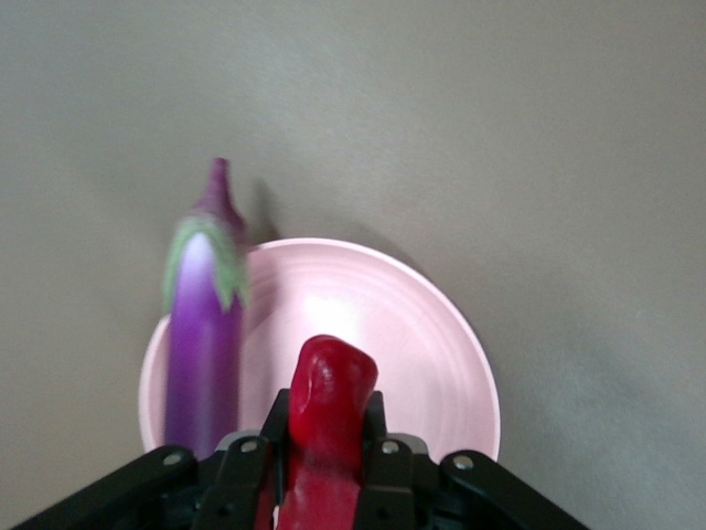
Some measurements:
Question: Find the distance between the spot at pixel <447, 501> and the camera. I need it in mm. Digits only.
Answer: 106

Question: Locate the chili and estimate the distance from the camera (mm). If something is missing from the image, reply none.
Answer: <328, 415>, 126mm

